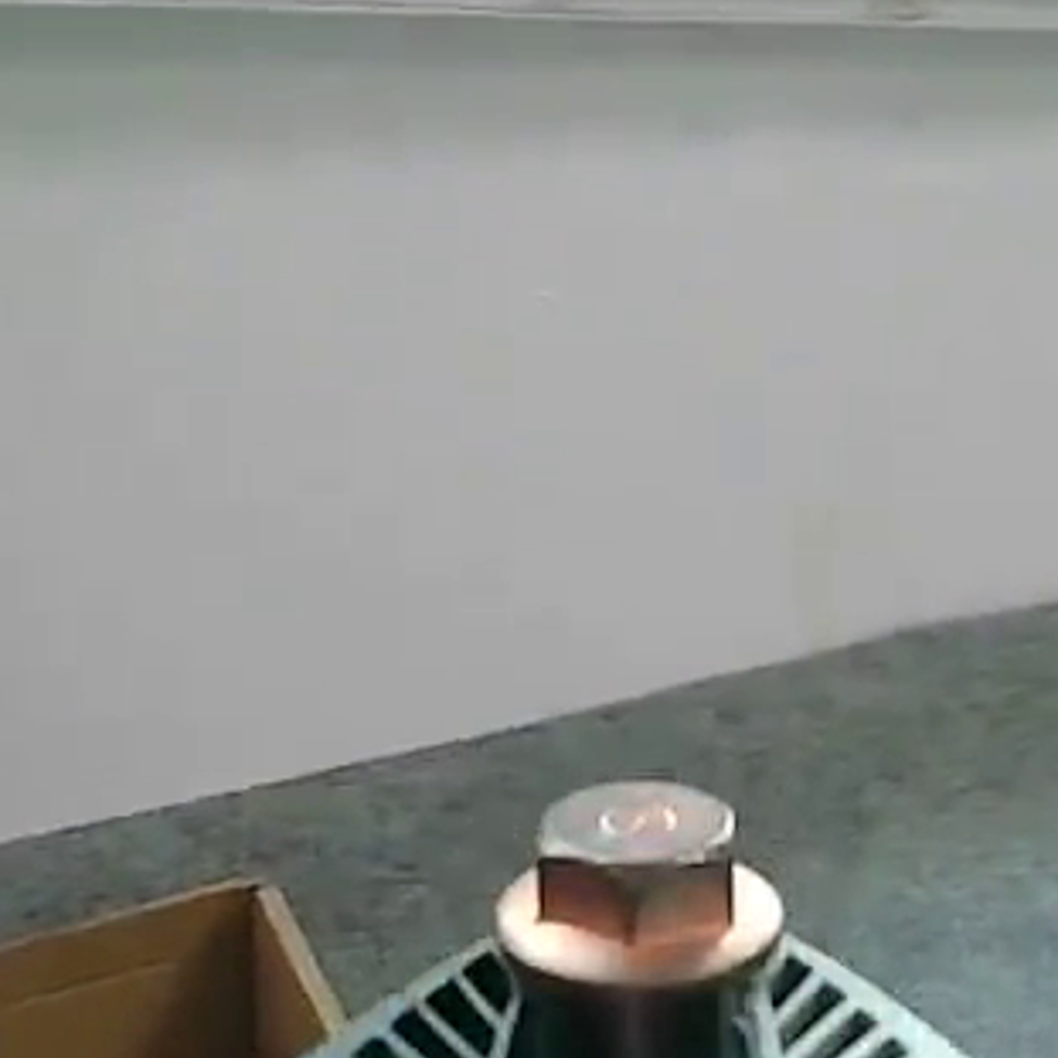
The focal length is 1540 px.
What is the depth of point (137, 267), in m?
0.370
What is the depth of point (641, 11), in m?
0.401
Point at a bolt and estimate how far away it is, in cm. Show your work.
Pixel: (634, 865)
Edge pixels: (535, 864), (733, 864)
Apparent span = 733 - 535 = 198 px
Actual span ≈ 1.5 cm
Distance = focal length · actual span / apparent span = 1540 · 1.5 / 198 = 11.7 cm
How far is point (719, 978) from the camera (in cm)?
10.9
